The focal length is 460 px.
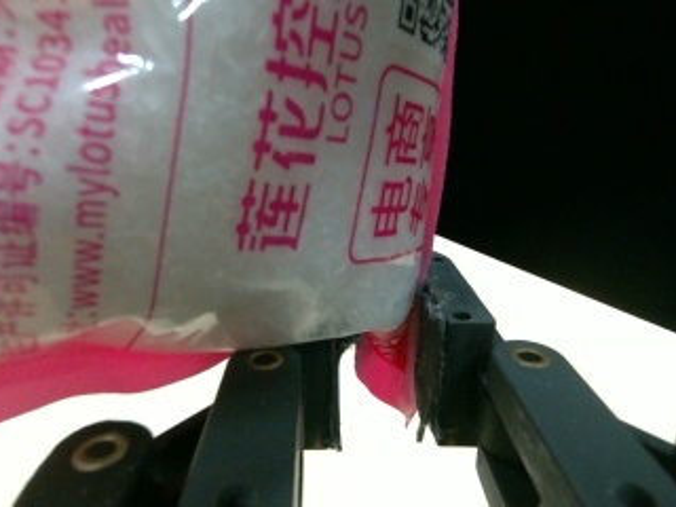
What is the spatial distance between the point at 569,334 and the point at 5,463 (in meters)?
0.292

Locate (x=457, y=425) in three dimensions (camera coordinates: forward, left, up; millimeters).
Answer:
(80, -21, -30)

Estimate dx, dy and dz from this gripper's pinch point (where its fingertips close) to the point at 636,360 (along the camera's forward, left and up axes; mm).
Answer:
(158, -169, -56)

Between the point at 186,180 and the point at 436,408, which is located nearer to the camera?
the point at 186,180

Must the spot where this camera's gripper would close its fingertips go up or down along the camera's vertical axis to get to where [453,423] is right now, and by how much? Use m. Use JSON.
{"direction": "down", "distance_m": 0.022}

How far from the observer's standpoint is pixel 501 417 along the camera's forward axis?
0.222ft

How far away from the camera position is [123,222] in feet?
0.188

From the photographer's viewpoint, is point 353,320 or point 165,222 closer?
point 165,222

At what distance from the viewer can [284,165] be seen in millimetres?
62

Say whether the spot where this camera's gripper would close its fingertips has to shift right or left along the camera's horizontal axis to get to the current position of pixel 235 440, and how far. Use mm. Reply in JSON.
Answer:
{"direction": "left", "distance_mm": 21}

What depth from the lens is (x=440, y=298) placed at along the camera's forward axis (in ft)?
0.267

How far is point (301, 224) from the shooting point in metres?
0.067

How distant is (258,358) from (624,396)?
24.1 cm

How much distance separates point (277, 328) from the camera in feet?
0.243

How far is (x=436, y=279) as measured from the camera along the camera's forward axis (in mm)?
90

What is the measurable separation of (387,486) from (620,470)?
139 mm

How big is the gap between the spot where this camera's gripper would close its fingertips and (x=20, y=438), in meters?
0.150

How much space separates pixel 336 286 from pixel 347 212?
0.013m

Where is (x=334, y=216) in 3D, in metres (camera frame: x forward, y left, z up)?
(0.068, 0.001, 0.006)

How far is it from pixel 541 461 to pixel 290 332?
0.040 meters

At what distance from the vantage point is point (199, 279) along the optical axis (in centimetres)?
6.5

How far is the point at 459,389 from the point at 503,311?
0.244 metres

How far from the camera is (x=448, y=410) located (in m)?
0.078

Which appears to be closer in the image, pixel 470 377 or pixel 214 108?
pixel 214 108

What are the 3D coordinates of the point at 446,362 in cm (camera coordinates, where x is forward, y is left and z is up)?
(7.5, -1.8, -1.8)
